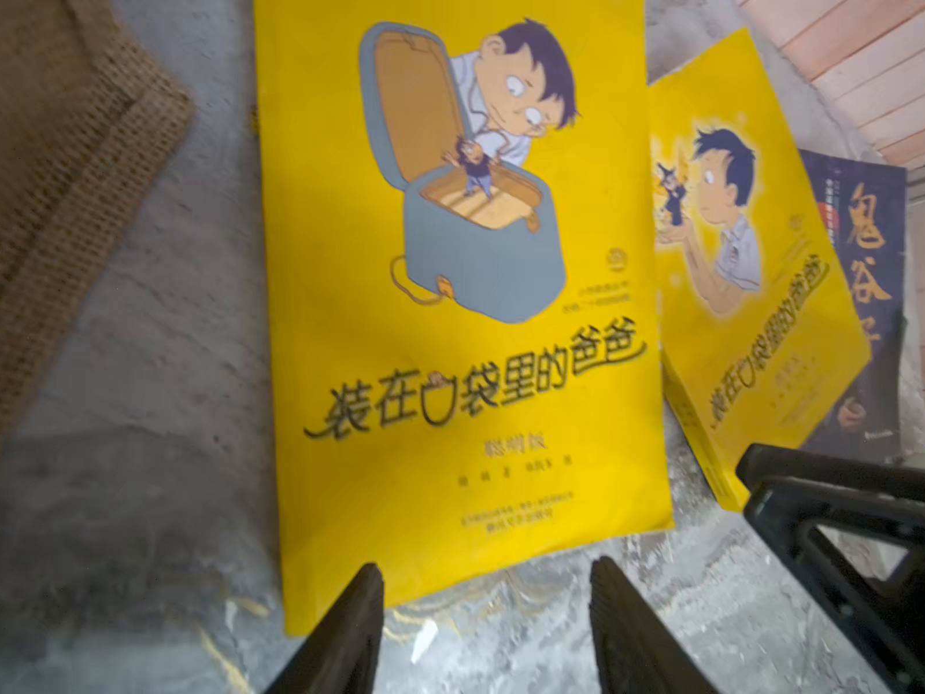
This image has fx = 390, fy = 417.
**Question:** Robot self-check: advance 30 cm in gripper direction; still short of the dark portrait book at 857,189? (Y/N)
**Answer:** N

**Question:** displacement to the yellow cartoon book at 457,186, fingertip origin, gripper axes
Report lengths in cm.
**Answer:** 1.0 cm left, 7.6 cm up and 8.0 cm forward in the gripper frame.

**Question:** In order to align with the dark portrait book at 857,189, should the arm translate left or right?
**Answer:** I'd say right.

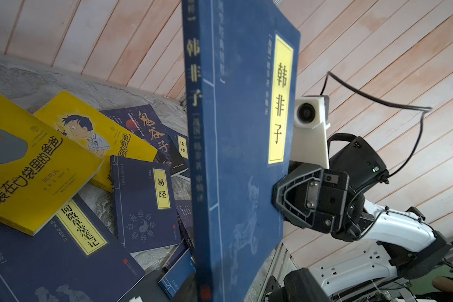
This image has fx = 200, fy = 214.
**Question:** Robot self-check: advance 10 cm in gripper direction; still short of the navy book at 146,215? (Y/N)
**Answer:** Y

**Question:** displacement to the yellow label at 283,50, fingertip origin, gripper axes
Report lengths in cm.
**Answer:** 2.5 cm right, 9.0 cm up and 10.5 cm forward in the gripper frame.

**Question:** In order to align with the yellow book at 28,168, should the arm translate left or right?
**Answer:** I'd say left.

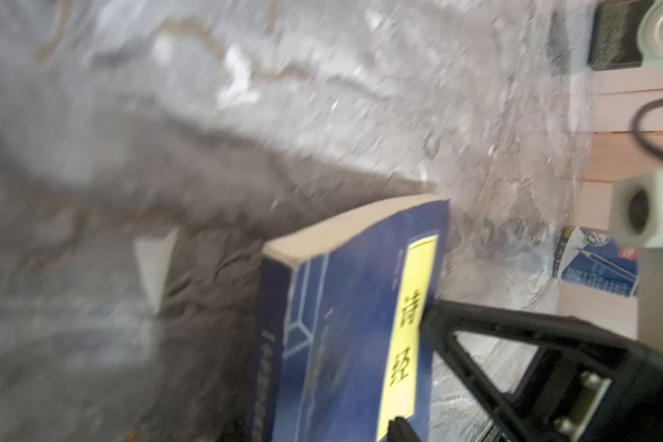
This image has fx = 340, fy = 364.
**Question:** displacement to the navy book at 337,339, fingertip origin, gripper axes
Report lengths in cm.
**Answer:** 0.6 cm right, 2.2 cm up and 1.1 cm forward in the gripper frame.

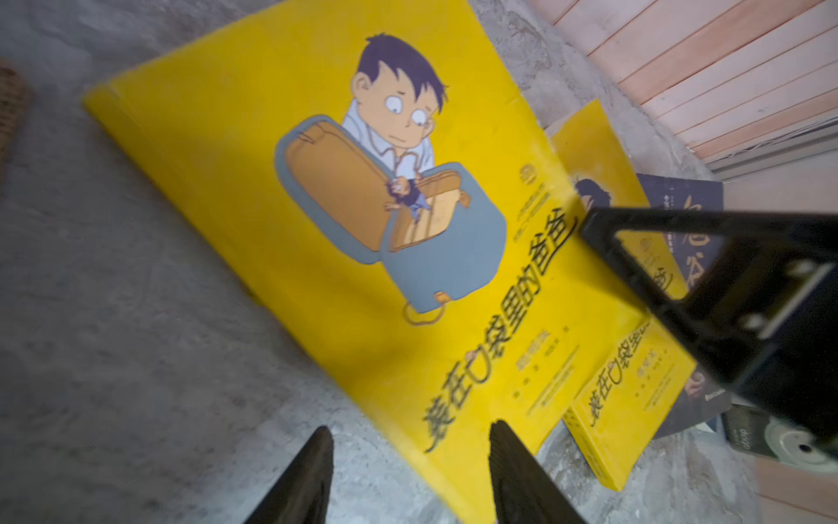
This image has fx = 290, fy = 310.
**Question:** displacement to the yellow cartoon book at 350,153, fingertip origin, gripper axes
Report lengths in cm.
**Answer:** 2.3 cm left, 7.4 cm up and 5.6 cm forward in the gripper frame.

